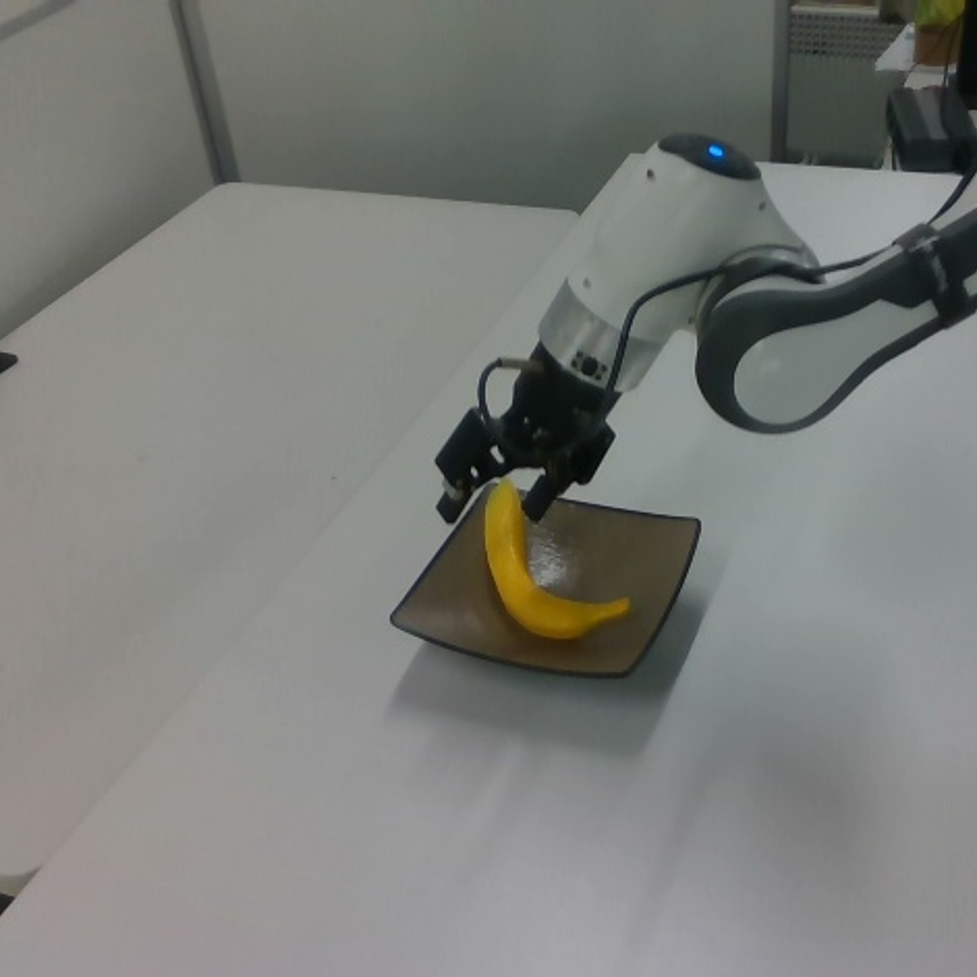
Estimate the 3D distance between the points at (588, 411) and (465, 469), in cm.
10.1
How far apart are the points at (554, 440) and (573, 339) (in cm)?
11.1
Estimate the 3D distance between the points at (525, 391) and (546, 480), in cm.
12.4
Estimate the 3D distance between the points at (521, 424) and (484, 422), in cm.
3.1
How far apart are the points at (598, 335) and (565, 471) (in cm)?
15.8
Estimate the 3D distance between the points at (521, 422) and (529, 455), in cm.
3.1
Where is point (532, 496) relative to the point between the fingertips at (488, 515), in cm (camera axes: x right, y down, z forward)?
3.5, -1.5, 2.5
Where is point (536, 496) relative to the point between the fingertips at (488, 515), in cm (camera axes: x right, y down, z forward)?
3.8, -1.5, 2.1
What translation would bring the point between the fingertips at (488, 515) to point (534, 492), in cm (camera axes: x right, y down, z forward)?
3.7, -1.9, 2.3
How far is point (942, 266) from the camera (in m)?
0.778
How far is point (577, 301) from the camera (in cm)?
88.3
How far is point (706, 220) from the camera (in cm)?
83.2
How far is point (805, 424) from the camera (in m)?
0.831
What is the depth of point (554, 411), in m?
0.926
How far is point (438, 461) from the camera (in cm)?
95.5
